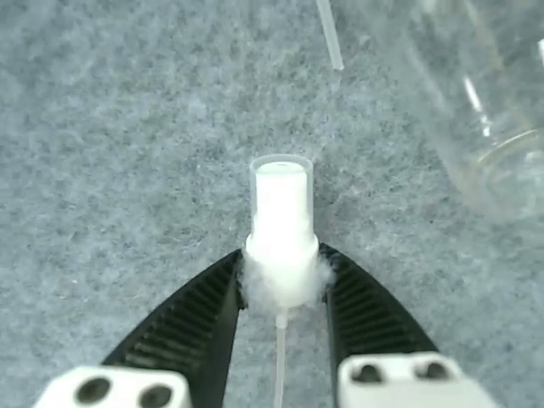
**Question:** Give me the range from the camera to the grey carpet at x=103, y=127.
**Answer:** about 124 mm

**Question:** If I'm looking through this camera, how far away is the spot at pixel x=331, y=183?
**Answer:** about 130 mm

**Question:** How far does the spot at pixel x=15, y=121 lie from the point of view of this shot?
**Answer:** about 124 mm

